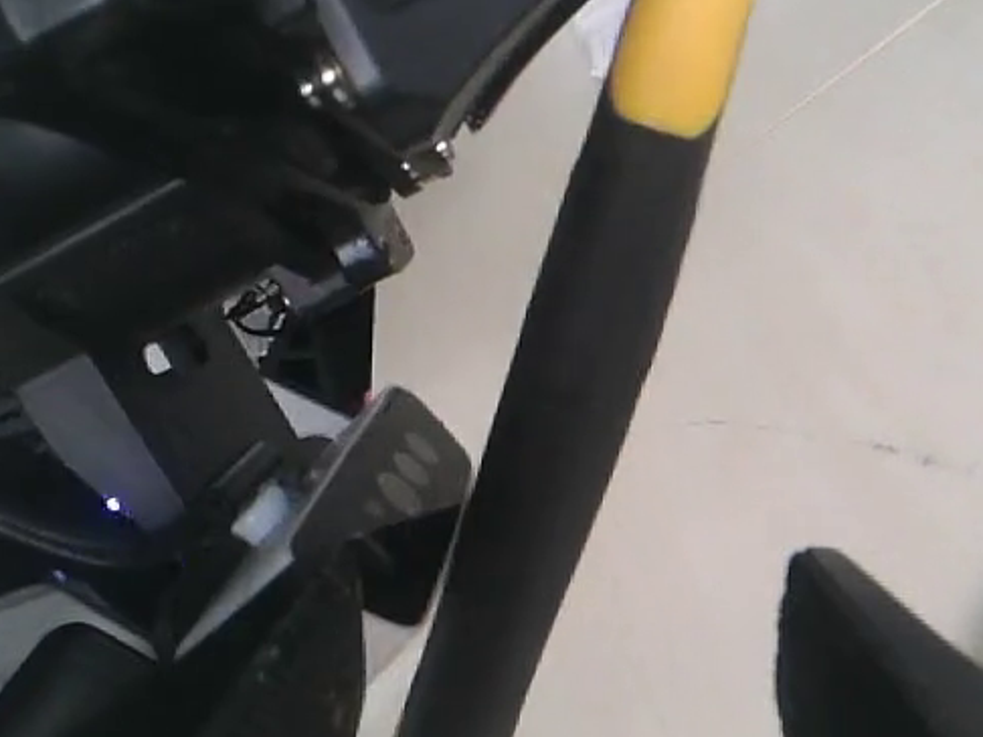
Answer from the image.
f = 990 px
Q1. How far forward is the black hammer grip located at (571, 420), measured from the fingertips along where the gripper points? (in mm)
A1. 9 millimeters

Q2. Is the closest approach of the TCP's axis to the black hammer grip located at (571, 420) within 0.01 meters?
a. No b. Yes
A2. a.

